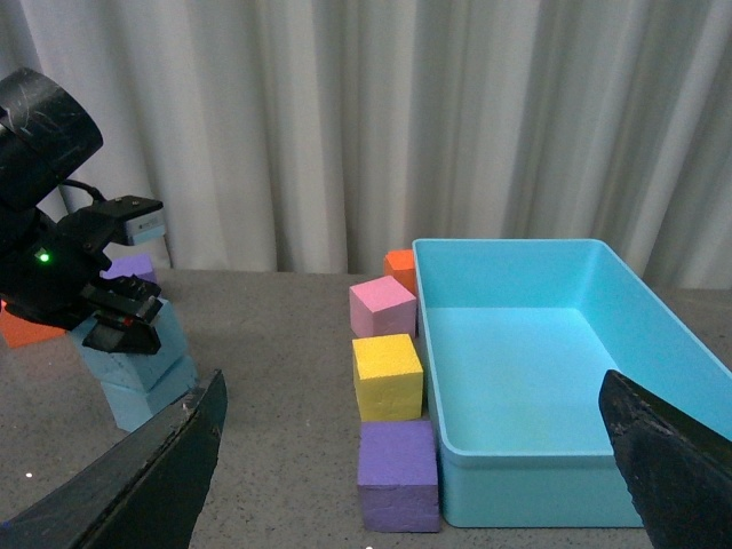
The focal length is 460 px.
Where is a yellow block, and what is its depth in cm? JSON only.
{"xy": [387, 368], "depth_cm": 42.6}
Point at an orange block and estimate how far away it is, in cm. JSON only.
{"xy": [400, 260], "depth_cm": 61.0}
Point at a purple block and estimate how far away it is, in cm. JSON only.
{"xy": [397, 462], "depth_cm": 34.3}
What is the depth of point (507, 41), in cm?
55.5
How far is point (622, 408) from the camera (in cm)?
9.1
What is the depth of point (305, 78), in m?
0.576
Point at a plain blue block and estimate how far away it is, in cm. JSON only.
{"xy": [133, 406], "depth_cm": 41.5}
